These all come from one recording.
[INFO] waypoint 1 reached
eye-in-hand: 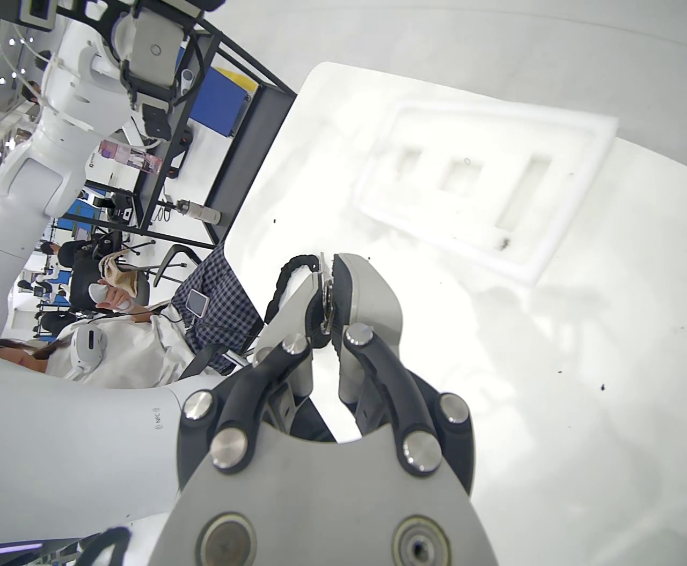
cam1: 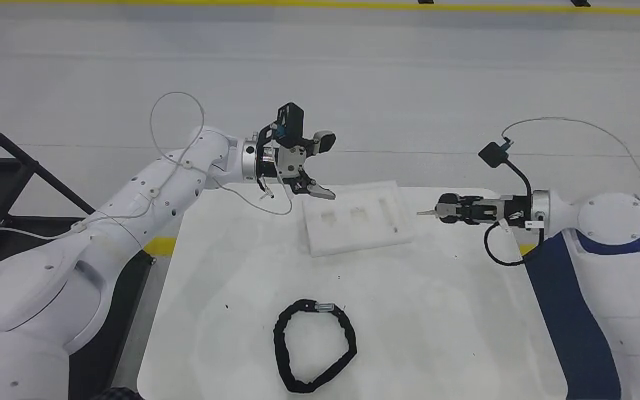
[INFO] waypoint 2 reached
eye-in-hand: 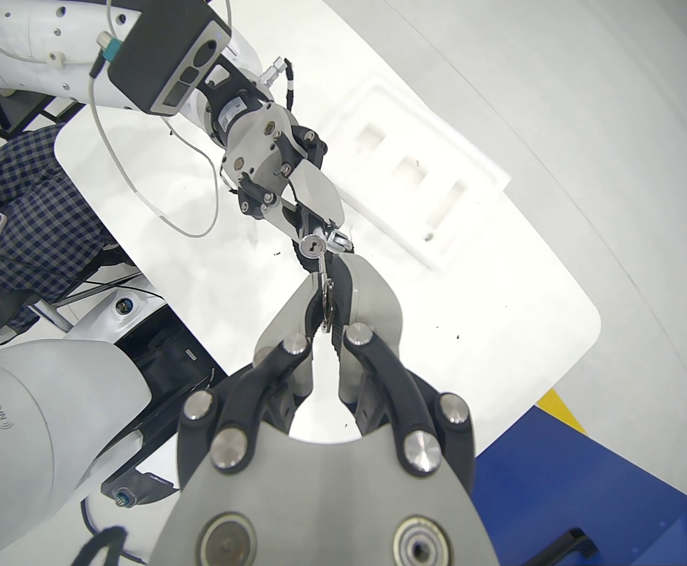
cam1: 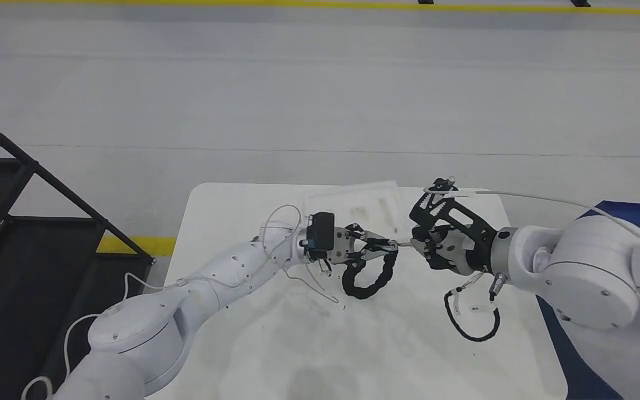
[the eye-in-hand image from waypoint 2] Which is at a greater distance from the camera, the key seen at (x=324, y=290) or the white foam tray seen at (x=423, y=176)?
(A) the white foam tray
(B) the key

(A) the white foam tray

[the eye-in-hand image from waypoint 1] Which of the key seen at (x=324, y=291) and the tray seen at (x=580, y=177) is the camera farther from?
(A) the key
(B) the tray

(B) the tray

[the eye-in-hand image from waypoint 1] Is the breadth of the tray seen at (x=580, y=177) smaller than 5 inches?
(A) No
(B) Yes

(A) No

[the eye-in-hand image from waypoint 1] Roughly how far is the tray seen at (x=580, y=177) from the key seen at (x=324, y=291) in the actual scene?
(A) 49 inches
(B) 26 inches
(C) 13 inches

(C) 13 inches

